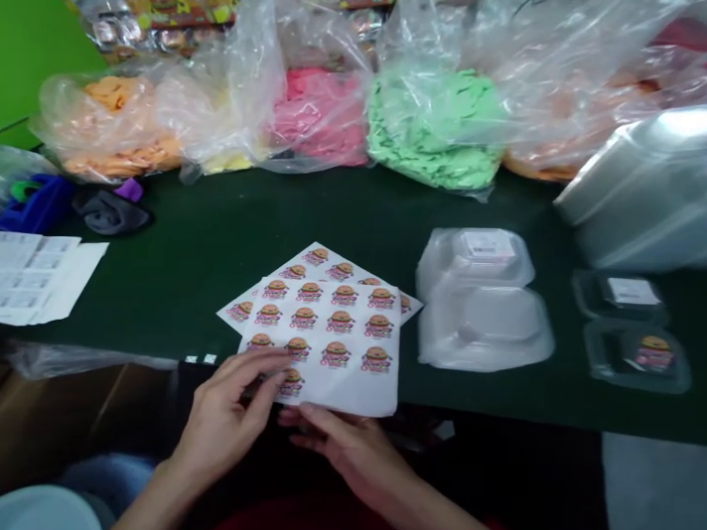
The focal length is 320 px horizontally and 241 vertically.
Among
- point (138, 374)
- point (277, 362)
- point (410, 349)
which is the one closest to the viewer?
point (277, 362)

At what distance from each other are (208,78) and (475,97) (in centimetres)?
51.5

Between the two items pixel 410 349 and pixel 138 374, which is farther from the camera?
pixel 138 374

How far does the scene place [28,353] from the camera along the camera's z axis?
553 mm

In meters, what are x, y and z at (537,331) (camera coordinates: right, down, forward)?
(0.145, 0.071, 0.284)

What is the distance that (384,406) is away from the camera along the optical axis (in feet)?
1.179

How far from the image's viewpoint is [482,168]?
1.680 feet

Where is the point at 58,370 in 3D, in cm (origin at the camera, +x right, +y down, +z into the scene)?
(-57.4, 27.4, 54.3)

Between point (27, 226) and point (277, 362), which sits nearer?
point (277, 362)

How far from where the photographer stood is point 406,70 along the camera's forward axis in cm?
43.9

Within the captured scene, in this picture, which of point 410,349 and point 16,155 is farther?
point 16,155

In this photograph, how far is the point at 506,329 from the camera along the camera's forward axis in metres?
0.277

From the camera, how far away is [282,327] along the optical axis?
1.318 ft

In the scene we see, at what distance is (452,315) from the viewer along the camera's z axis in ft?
0.995

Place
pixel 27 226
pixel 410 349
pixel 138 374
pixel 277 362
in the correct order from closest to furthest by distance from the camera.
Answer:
pixel 277 362 < pixel 410 349 < pixel 27 226 < pixel 138 374

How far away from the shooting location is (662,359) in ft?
1.238

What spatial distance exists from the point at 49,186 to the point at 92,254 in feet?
0.624

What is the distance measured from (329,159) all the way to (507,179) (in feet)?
1.025

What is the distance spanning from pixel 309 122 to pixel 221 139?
15.1 cm

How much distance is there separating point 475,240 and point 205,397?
32.2 centimetres

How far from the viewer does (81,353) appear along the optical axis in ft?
1.890

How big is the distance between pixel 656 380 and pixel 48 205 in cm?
89.2

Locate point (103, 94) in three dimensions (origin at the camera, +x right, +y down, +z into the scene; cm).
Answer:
(-49.6, -44.9, 53.9)
